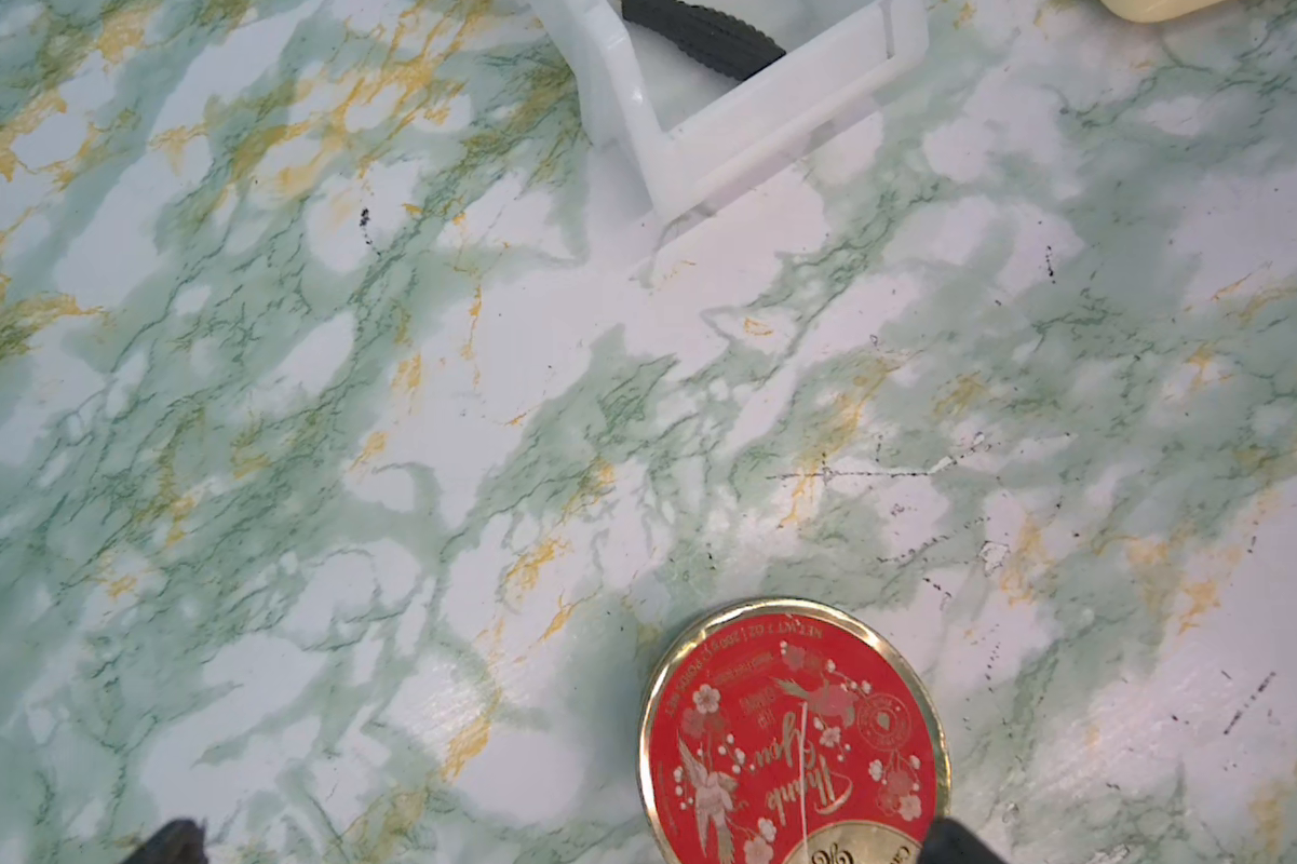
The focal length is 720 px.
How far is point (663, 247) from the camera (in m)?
0.309
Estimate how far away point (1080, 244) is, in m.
0.289
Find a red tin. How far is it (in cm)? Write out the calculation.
Location: (792, 771)
Edge pixels: (639, 771), (948, 771)
Apparent size = 948 - 639 = 309 px
Physical size ~ 9.7 cm
Distance from the camera = focal length * physical size / apparent size = 720 * 9.7 / 309 = 22.6 cm
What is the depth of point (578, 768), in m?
0.278
